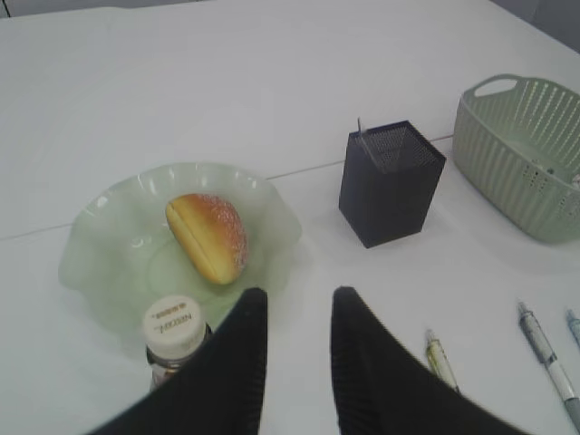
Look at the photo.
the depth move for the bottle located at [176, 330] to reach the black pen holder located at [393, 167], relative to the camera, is farther
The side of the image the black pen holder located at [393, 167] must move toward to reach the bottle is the left.
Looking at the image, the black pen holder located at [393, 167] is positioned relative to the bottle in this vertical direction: up.
